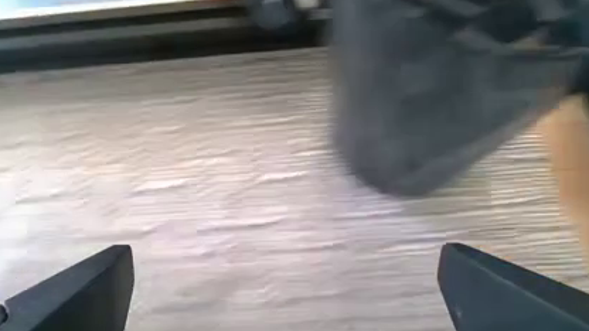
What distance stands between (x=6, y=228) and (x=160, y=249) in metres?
0.07

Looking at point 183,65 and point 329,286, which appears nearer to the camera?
point 329,286

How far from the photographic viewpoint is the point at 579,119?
22.8 cm

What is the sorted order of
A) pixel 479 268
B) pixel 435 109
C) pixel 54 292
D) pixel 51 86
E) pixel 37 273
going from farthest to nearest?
pixel 51 86, pixel 37 273, pixel 435 109, pixel 479 268, pixel 54 292

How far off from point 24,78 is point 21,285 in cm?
10.9

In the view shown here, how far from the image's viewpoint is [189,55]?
0.777 feet

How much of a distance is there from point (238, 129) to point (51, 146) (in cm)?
9.1

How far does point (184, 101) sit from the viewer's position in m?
0.23

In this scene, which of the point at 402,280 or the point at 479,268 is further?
the point at 402,280

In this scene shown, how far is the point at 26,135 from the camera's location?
21.5 cm

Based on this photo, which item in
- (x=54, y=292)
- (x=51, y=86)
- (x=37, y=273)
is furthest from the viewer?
(x=51, y=86)

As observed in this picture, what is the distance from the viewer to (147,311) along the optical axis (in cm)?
18.3

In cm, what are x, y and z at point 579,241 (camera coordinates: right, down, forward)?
(11.9, 3.2, 20.3)

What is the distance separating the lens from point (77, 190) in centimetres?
20.4

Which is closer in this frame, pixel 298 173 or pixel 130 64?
pixel 298 173

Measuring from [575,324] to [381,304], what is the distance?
0.12 m

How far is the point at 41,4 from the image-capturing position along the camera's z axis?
0.24m

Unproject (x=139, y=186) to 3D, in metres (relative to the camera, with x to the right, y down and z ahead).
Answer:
(-0.072, 0.009, 0.206)

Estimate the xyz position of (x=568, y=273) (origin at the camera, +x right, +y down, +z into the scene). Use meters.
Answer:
(0.111, 0.044, 0.197)

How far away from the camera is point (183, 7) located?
0.749 feet

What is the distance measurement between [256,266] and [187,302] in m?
0.03

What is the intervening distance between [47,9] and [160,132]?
0.09 meters

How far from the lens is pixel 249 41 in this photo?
9.30 inches
